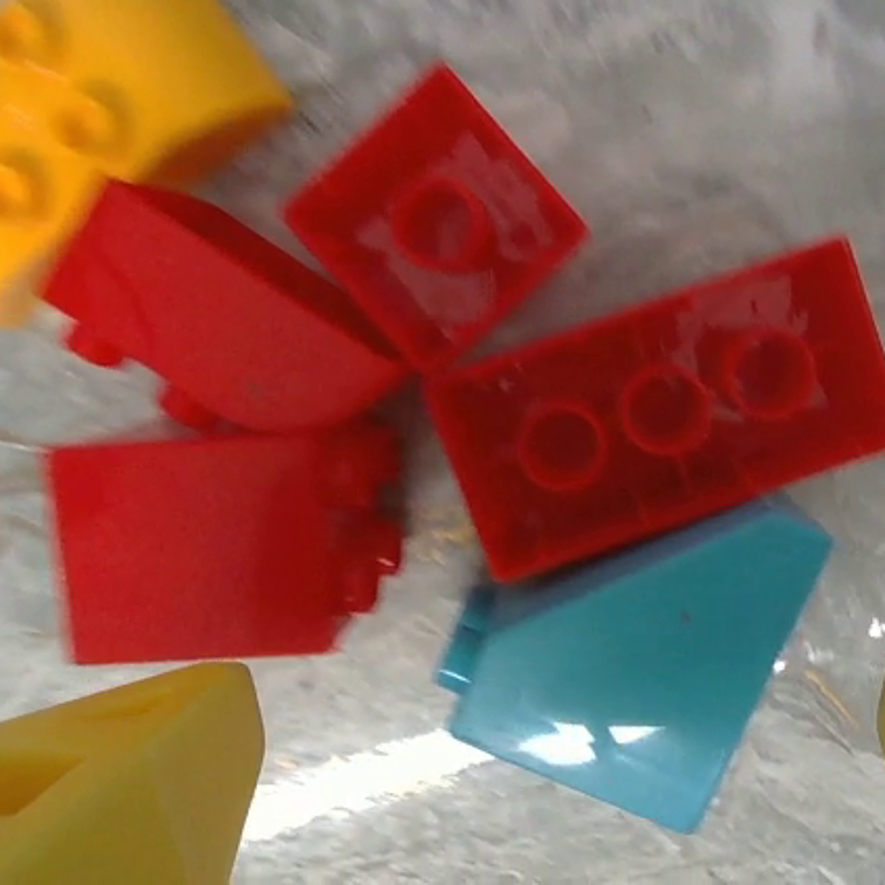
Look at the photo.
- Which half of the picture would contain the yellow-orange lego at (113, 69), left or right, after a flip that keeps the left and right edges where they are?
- Left
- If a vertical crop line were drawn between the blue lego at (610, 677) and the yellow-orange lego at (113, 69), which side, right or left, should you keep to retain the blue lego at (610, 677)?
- Right
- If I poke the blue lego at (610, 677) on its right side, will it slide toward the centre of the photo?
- Yes
